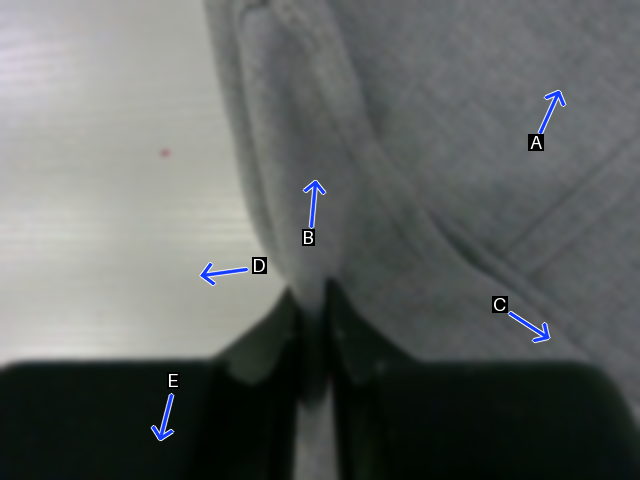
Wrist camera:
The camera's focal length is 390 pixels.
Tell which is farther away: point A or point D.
Point D
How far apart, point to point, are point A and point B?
8.1 cm
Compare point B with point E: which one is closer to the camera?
Point E
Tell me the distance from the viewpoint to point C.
13.9 cm
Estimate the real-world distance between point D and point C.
13.3 cm
